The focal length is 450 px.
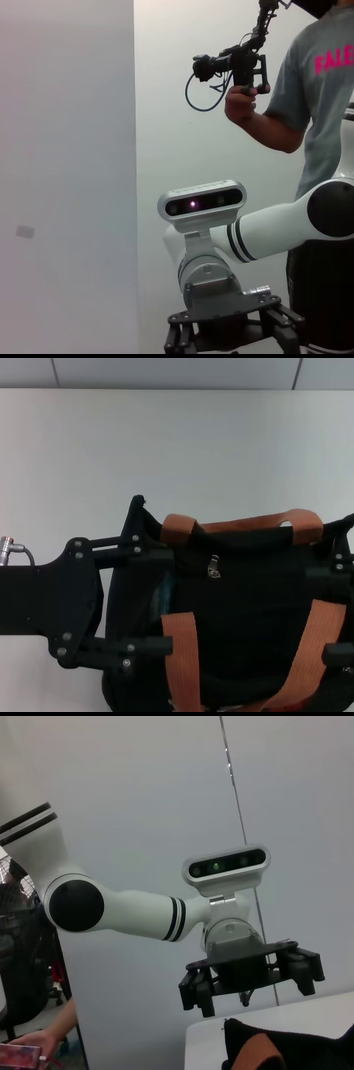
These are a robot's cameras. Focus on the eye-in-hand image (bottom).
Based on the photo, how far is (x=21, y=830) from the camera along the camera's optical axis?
0.52m

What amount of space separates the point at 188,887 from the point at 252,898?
124 mm

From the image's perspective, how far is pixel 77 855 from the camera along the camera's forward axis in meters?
0.83

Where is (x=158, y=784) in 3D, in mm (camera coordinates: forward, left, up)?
(821, 34, 199)

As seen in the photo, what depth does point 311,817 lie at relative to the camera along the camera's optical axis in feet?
2.72

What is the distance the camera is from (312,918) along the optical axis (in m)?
0.85

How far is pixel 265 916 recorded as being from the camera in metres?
0.85

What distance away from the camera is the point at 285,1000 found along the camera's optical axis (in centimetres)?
85.8

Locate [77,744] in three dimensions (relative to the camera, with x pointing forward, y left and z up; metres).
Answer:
(0.814, 0.178, 0.267)

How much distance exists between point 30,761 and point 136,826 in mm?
221

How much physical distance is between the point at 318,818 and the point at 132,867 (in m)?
0.36

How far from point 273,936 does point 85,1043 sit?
41.7cm

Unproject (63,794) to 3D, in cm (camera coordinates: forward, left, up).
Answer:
(82.2, 20.7, 17.9)

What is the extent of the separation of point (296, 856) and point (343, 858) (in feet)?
0.30

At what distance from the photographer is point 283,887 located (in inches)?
33.17

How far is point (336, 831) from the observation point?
832mm

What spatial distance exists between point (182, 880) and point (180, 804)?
13.9 cm

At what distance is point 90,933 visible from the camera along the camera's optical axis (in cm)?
85.0
